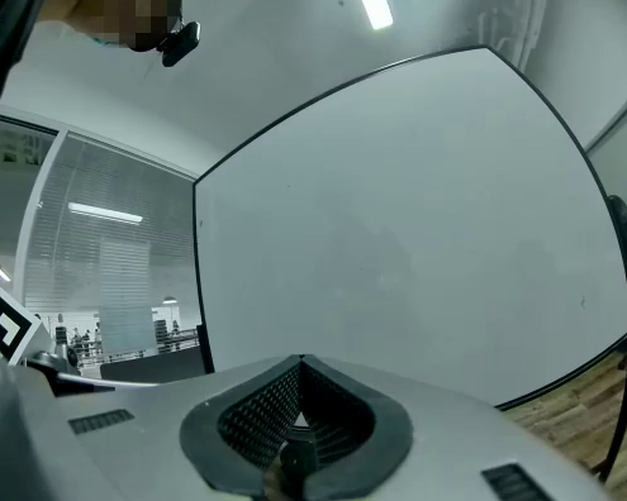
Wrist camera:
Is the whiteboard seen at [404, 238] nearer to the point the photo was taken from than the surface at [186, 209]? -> Yes
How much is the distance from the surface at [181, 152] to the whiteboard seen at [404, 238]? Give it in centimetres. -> 160.6 cm
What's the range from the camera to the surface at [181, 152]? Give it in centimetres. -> 119.5 cm
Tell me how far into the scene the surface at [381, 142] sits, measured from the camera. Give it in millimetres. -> 389 mm
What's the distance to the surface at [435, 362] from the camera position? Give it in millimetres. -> 291 mm
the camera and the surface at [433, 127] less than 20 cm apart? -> No
